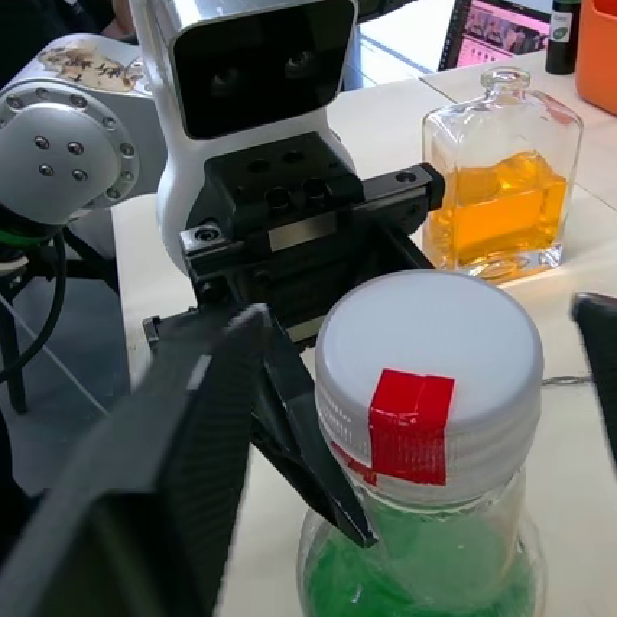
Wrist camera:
Q1. Which horizontal direction must the white cap @ (413, 322) itself travel to be centred in the picture?
A1. left

Q2. With fingers that open to 50 mm, is the white cap @ (413, 322) narrow enough for the gripper to close around it? Return a boolean.
A2. true

